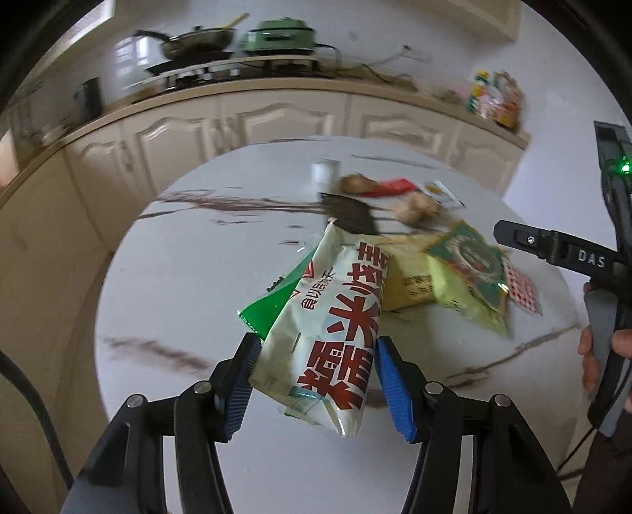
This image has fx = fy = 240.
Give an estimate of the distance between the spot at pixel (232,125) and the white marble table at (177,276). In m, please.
0.718 m
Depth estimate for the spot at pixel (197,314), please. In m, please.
0.208 m
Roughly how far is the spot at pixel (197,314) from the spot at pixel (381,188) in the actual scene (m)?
0.297 m
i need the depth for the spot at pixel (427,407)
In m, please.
0.070 m
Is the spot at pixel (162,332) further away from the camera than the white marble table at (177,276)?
no
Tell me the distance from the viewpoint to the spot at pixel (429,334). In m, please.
0.210 m
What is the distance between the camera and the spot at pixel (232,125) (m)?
0.708 m
